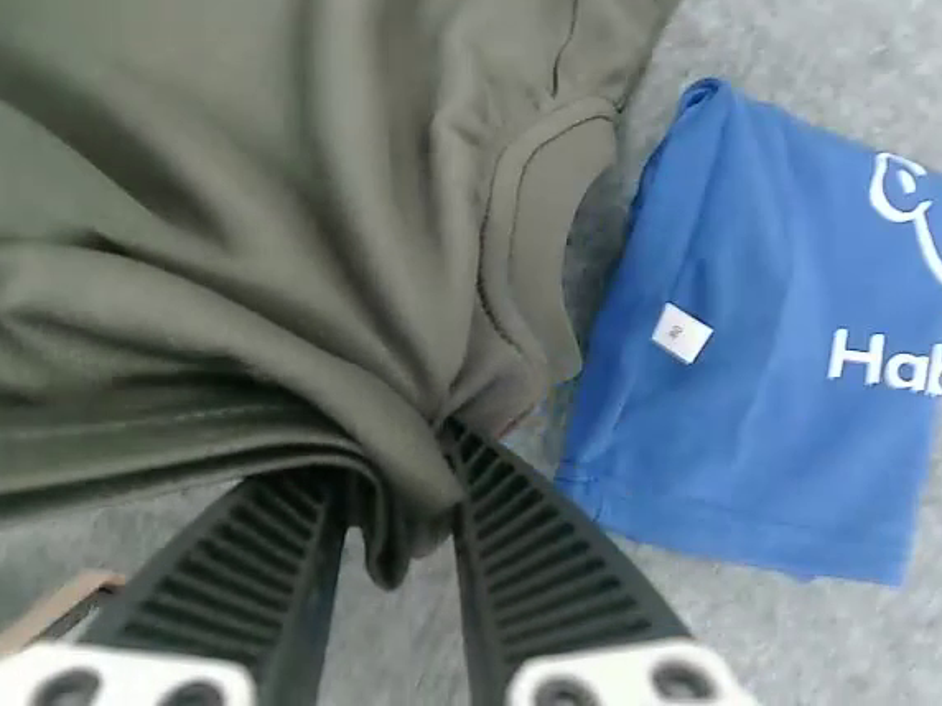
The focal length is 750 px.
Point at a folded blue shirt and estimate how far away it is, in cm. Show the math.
Position in the image: (773, 362)
Edges: (721, 558), (825, 131)
Span in the image = sqrt((825 - 721)^2 + (558 - 131)^2) = 439 px
True span ≈ 15.9 cm
Depth = focal length * true span / span in the image = 750 * 15.9 / 439 = 27.2 cm
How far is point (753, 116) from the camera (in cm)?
25.5
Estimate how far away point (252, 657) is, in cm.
8.0
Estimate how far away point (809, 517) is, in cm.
27.3
